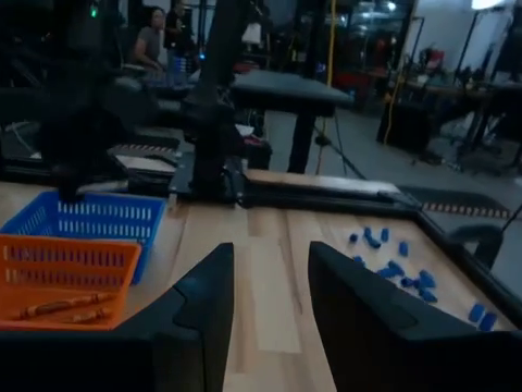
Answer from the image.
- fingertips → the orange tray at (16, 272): 13.1in
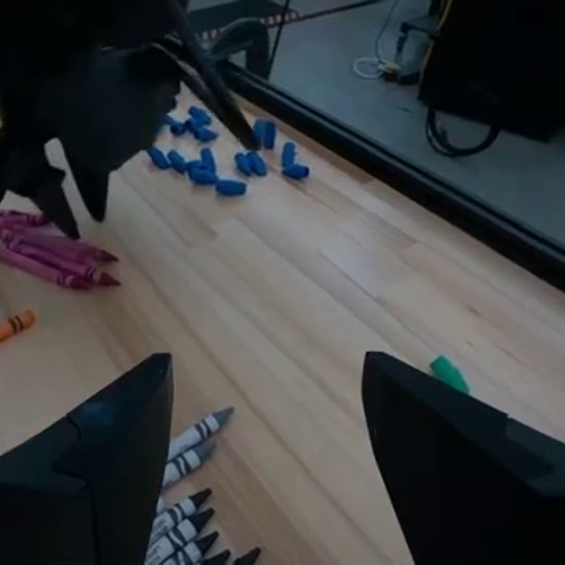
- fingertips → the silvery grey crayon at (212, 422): 6.5in
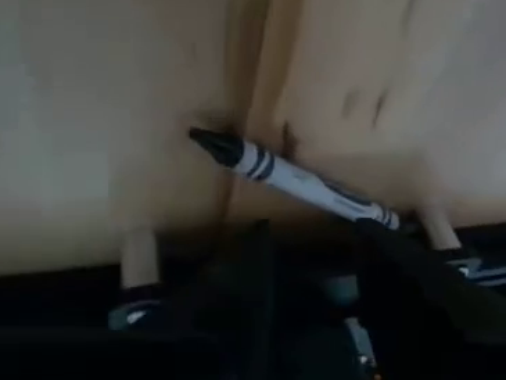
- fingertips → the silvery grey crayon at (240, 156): 1.0in
